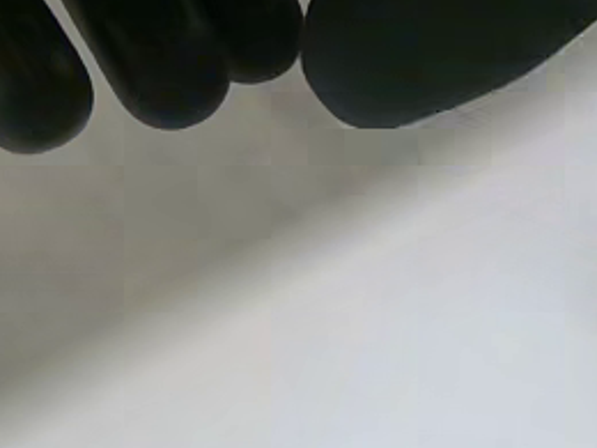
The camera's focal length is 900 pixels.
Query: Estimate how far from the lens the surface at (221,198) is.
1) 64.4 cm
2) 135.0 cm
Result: 1
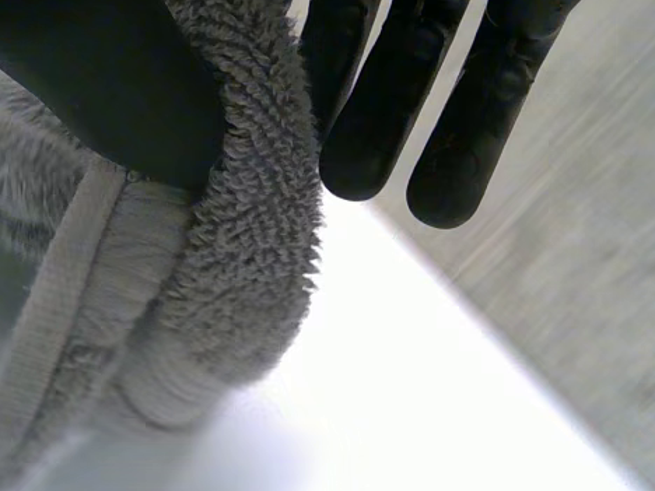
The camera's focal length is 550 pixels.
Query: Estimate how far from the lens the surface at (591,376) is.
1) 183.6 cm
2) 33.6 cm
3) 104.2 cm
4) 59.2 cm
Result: 4
